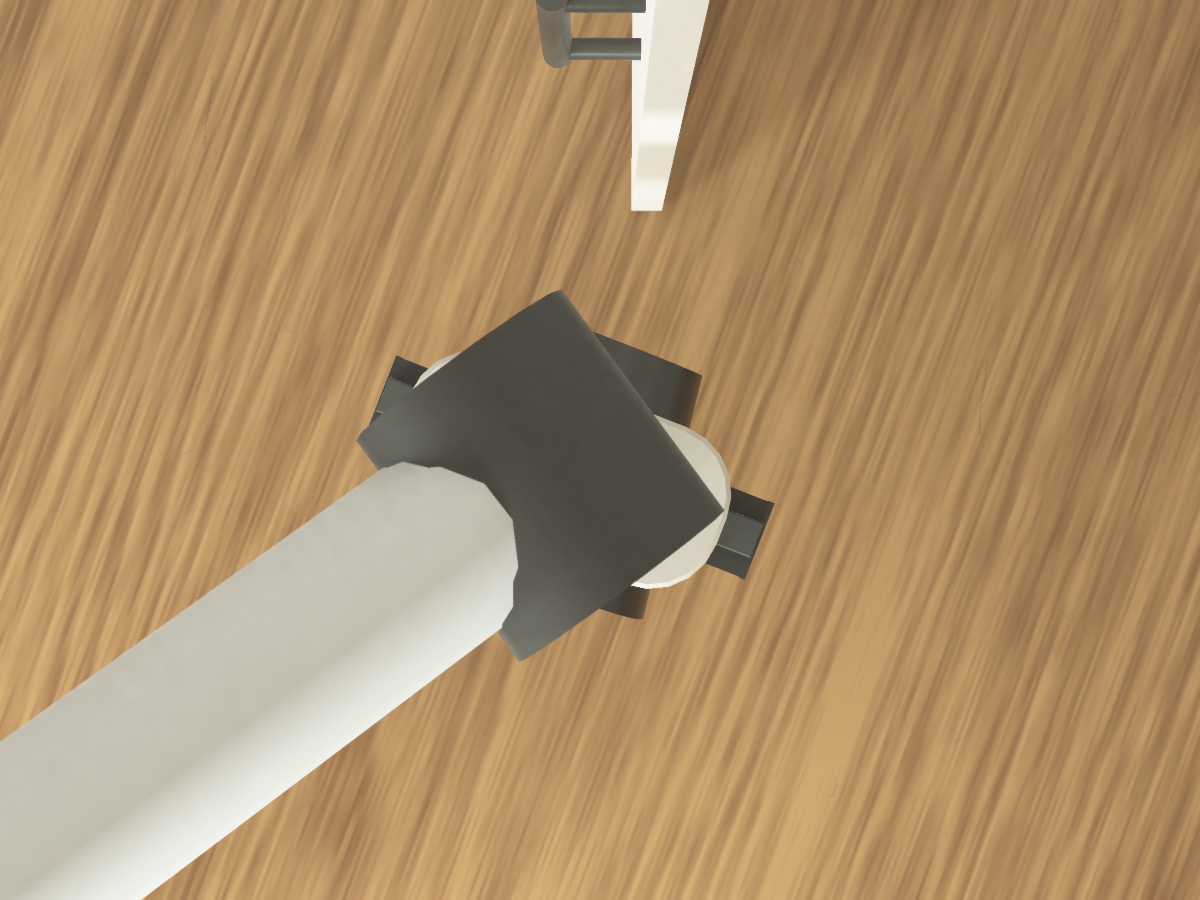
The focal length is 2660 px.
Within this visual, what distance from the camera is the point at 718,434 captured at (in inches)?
48.66

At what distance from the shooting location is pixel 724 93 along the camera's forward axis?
4.061ft

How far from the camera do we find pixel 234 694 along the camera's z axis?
0.643 metres

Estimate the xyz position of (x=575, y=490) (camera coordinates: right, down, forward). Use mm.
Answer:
(-6, 10, 668)

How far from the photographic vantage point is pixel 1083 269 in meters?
1.237

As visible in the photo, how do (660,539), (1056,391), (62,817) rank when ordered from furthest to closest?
(1056,391) > (660,539) > (62,817)

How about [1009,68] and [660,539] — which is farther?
[1009,68]

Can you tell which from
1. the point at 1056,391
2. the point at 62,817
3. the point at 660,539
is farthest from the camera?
the point at 1056,391

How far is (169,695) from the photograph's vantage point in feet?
2.102

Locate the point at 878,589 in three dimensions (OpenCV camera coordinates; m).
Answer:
(0.129, 0.065, 1.235)

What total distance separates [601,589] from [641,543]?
0.015 metres

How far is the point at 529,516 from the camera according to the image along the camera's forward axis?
2.191ft

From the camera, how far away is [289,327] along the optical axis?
48.68 inches

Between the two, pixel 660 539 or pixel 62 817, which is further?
pixel 660 539

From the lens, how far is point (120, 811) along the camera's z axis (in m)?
0.630

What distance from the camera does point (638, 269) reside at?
4.058 ft

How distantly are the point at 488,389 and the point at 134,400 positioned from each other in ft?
1.964

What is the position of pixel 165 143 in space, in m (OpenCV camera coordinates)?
(-0.202, -0.143, 1.238)

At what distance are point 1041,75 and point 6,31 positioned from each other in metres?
0.482

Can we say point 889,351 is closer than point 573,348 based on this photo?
No

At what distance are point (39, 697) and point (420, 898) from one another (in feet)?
0.656

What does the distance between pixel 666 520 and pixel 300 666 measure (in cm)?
10.0

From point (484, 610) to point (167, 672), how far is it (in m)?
0.082
